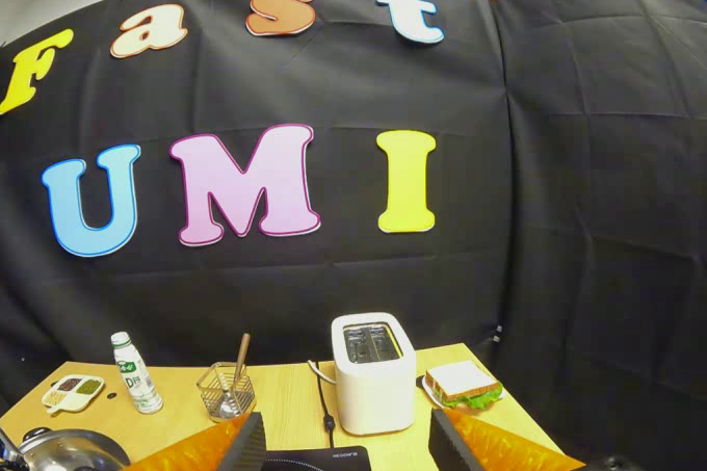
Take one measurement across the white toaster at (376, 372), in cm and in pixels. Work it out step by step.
Real size ≈ 12.2 cm
Opposite edges: (335, 376), (415, 369)
Size in pixels = √((415 - 335)² + (376 - 369)²) = 80 px
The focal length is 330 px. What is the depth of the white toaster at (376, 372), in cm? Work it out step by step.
Distance from the camera = focal length × real size / size in pixels = 330 × 12.2 / 80 = 50.3 cm
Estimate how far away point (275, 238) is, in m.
0.832
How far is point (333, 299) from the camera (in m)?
0.906
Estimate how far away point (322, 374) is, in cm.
71.9
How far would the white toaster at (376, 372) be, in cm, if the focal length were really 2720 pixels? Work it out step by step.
Distance from the camera = focal length × real size / size in pixels = 2720 × 12.2 / 80 = 414.8 cm
